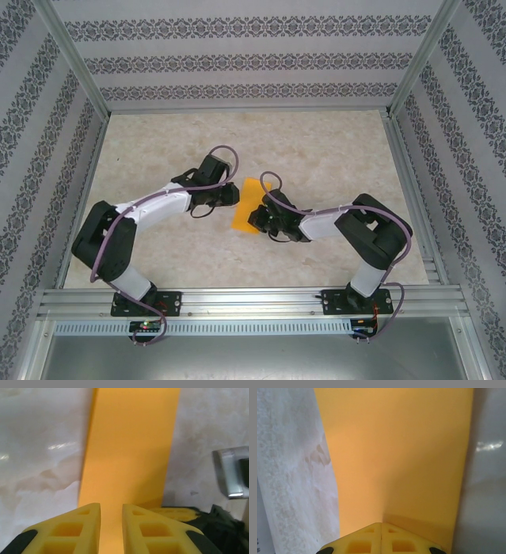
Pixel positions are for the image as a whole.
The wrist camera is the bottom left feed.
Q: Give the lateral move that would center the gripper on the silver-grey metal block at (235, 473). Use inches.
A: Right 3.5in
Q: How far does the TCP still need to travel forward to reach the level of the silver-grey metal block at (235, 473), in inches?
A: 1.4in
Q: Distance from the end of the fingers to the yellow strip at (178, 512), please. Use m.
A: 0.086m
